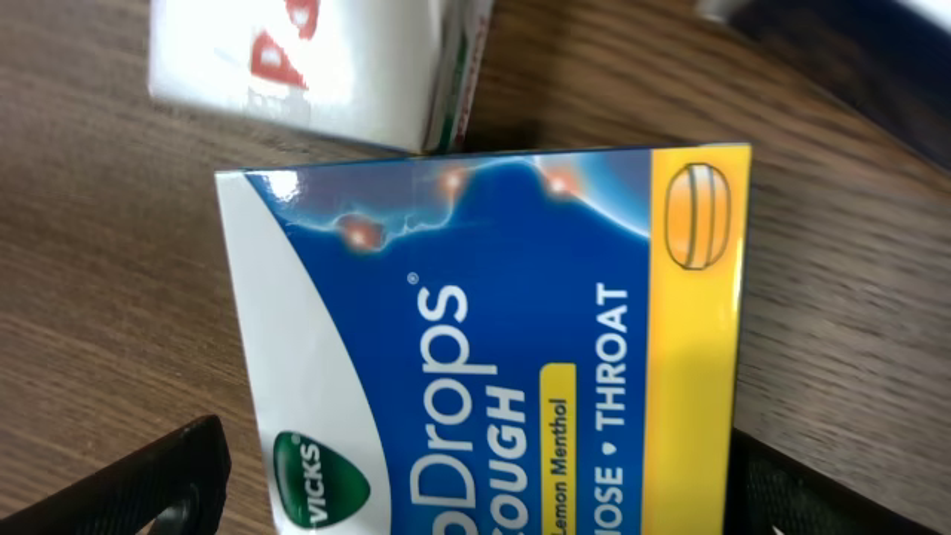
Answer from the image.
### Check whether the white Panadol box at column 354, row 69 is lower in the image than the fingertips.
No

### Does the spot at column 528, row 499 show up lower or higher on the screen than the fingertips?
Lower

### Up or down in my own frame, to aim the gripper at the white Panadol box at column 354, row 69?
Up

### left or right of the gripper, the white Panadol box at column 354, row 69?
Left

